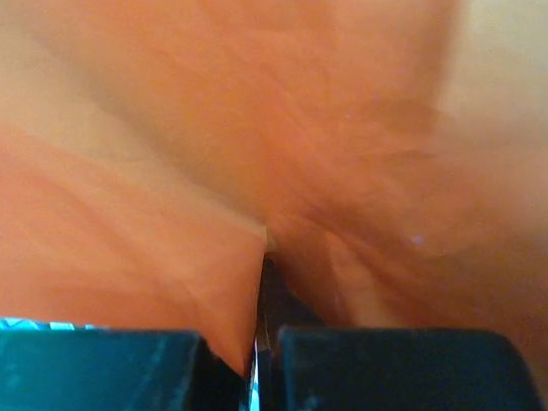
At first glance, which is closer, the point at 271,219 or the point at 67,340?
the point at 67,340

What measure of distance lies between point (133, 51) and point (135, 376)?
11.8cm

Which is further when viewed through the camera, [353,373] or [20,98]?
[20,98]

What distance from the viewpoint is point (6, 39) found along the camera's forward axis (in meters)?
0.117

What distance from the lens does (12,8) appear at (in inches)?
4.50

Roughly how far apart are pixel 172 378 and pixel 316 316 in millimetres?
61

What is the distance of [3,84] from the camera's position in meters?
0.120

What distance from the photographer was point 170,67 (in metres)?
0.126

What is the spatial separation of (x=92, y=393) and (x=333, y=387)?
0.019m

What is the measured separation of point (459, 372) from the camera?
32 mm

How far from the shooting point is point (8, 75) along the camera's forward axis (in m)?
0.120

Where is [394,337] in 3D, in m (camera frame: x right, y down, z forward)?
(0.010, 0.011, 0.034)

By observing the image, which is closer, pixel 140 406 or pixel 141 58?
pixel 140 406

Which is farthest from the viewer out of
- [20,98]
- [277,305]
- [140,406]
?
[20,98]

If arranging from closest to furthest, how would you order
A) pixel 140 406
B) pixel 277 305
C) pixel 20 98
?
pixel 140 406
pixel 277 305
pixel 20 98

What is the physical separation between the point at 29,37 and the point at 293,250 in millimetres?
107

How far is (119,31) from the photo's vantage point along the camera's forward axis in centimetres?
12.2

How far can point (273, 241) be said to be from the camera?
13.9 cm

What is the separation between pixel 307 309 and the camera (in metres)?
0.092

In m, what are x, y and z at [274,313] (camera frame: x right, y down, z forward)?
(0.000, 0.025, 0.089)

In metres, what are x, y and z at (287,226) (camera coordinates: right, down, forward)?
(0.005, 0.007, 0.136)
